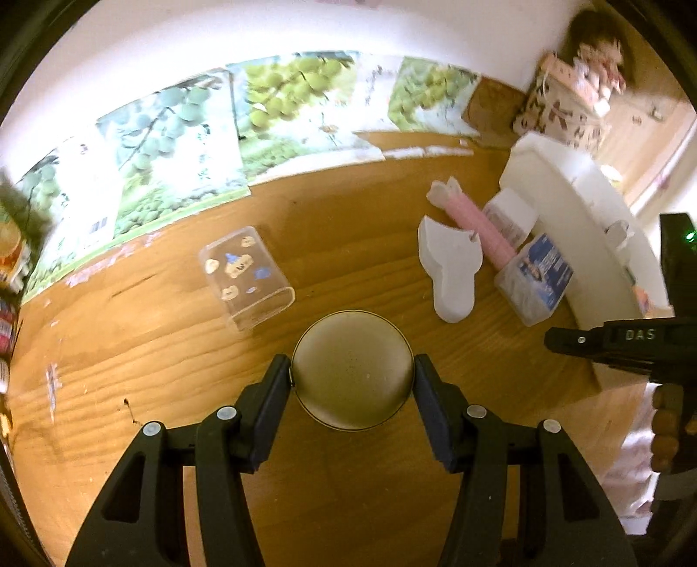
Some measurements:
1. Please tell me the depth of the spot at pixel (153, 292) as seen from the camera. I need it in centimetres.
17
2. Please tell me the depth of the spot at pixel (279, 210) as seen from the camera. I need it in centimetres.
22
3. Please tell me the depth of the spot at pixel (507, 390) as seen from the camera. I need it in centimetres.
17
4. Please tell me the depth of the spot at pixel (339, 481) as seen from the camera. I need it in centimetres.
14
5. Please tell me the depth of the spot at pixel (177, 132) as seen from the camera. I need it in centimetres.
21
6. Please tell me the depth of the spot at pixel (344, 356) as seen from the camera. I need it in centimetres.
11
